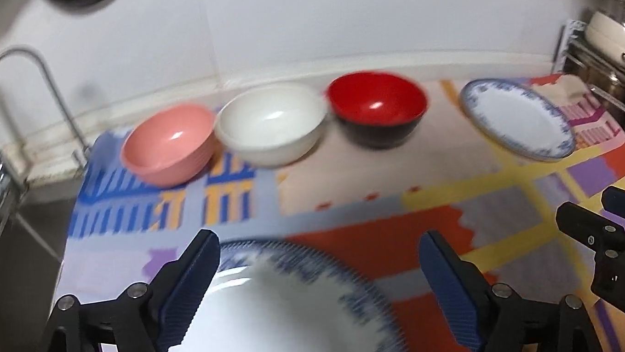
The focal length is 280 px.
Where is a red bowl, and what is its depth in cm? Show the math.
Location: (362, 97)
Edge pixels: (328, 98), (427, 98)
Span in pixels = 427 - 328 = 99 px
Physical span: about 11.8 cm
Depth = focal length * physical span / span in pixels = 280 * 11.8 / 99 = 33.4 cm
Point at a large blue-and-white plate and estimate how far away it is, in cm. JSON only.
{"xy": [293, 349], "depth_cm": 17.0}
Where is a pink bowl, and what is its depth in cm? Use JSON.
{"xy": [170, 148], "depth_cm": 34.1}
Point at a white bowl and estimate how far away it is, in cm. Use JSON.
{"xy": [270, 125], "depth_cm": 36.2}
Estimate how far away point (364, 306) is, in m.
0.18
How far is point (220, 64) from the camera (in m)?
0.38
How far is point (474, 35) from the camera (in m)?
0.42
